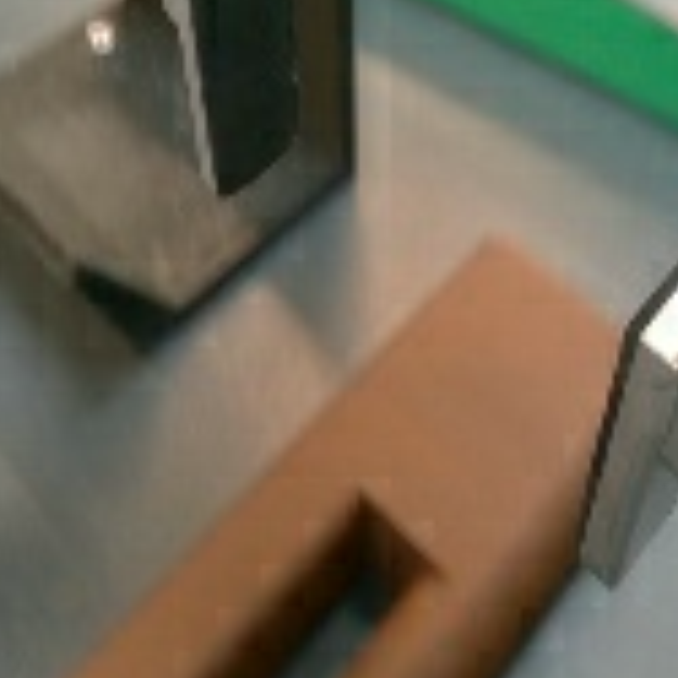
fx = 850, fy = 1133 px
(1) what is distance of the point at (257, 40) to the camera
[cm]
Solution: 15.8 cm.
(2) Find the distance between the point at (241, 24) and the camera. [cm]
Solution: 15.4 cm.
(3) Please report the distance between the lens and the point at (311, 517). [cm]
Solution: 19.0 cm.
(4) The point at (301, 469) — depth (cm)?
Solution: 19.7 cm.
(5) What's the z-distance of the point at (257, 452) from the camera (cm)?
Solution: 23.1 cm.
